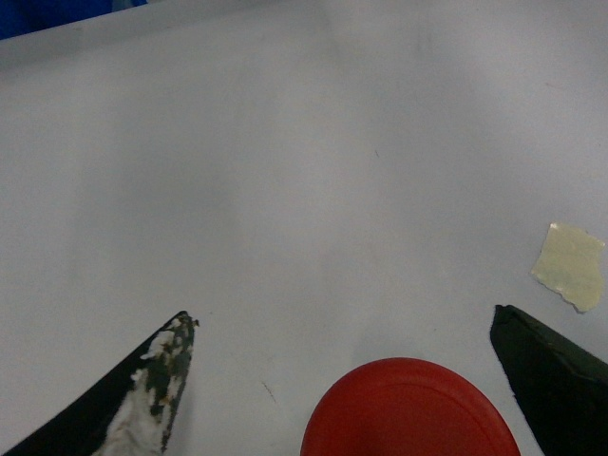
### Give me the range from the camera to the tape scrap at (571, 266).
15.3 centimetres.

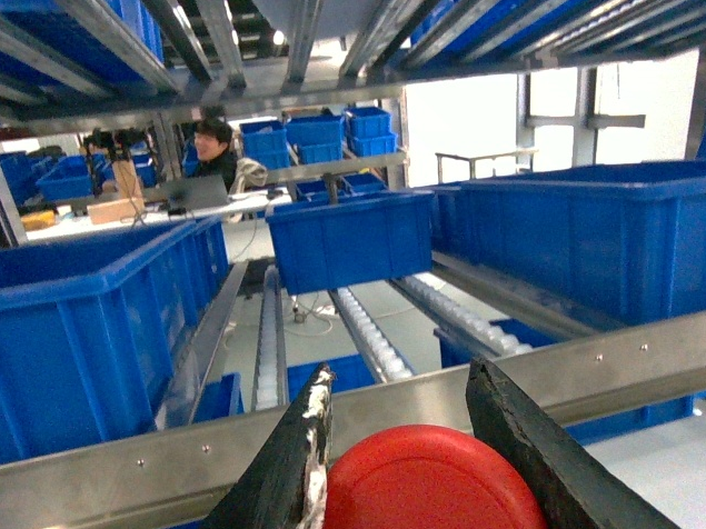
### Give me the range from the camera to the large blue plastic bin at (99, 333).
38.6 centimetres.

